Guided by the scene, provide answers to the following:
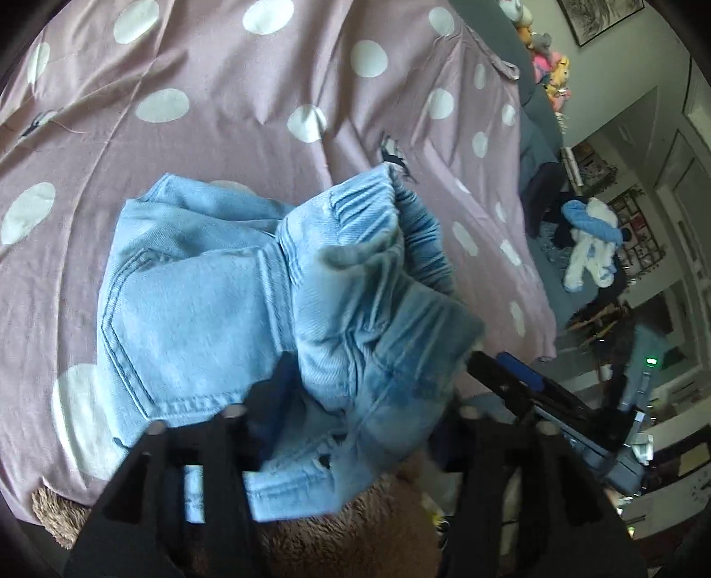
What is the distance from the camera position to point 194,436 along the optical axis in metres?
0.065

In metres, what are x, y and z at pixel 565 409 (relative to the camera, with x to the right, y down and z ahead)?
(0.135, 0.077, 0.125)

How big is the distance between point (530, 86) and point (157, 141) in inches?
45.72

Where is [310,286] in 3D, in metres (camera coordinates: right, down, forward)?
(-0.016, -0.002, 0.094)

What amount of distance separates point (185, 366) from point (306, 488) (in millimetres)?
80

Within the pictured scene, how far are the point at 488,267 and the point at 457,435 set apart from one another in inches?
16.86

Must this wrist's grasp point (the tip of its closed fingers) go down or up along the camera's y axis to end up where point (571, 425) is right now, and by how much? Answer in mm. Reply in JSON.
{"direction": "down", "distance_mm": 42}

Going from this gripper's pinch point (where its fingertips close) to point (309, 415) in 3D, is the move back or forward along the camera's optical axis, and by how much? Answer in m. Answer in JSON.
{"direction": "back", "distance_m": 0.034}

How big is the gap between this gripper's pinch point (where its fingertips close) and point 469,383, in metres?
0.244

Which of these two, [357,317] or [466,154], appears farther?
[466,154]

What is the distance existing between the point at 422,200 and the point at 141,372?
41.4 centimetres

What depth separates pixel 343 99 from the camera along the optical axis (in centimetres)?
32.1

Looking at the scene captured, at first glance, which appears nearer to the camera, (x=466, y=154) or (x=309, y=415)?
(x=309, y=415)

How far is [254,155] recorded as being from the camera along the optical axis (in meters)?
0.244

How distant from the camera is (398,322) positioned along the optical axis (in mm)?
96

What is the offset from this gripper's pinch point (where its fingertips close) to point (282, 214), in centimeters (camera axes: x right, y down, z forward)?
(-5.5, -9.2, 6.4)

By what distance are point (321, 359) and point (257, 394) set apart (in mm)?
26

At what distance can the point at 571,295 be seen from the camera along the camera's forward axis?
103.1 cm

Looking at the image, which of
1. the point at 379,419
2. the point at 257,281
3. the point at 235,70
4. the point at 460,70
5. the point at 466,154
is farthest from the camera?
the point at 466,154

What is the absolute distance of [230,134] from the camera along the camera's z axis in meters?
0.239

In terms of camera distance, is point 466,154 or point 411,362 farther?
point 466,154

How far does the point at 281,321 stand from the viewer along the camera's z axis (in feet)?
0.412

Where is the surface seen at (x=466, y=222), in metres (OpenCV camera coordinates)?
(0.210, -0.128, 0.475)

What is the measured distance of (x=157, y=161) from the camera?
0.176 metres

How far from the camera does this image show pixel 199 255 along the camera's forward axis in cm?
14.0

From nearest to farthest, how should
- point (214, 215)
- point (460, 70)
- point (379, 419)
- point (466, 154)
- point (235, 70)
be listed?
1. point (379, 419)
2. point (214, 215)
3. point (235, 70)
4. point (460, 70)
5. point (466, 154)

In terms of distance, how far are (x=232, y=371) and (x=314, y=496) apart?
6.9cm
